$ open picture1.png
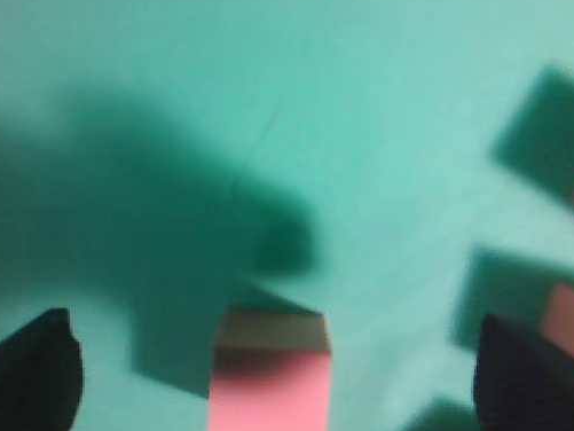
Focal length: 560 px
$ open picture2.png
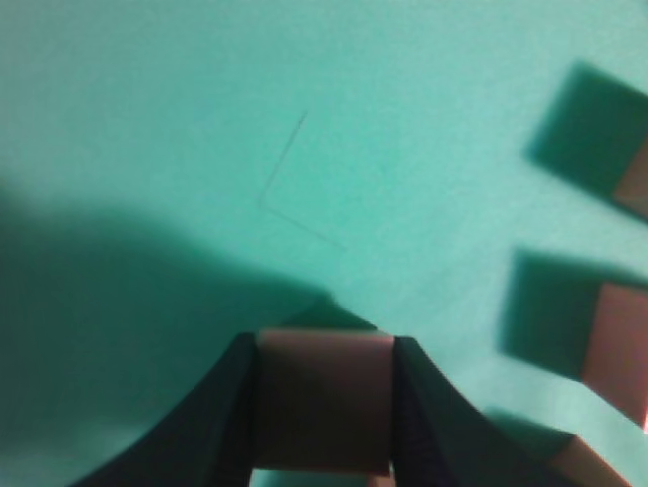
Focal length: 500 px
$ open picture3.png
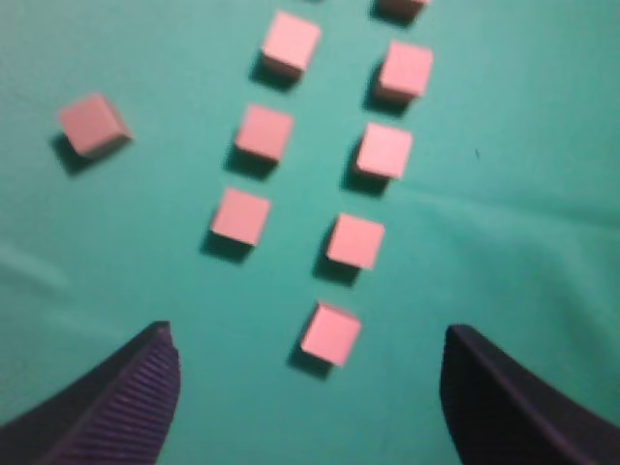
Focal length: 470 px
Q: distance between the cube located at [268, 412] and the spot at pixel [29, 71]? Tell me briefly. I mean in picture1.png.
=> Best guess: 11.7 centimeters.
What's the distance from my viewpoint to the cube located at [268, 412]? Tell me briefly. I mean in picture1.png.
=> 13.4 centimeters, roughly.
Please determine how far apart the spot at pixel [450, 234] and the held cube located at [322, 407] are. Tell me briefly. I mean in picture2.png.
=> I get 6.3 centimeters.
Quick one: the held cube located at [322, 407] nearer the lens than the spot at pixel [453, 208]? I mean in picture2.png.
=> yes
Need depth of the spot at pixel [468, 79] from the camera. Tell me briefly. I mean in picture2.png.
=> Roughly 13.9 centimeters.
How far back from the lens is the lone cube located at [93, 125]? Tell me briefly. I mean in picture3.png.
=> Maybe 30.2 centimeters.
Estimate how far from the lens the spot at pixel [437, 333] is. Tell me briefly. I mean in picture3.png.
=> 34.0 centimeters from the camera.
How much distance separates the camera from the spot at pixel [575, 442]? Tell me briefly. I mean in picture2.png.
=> Close to 14.5 centimeters.
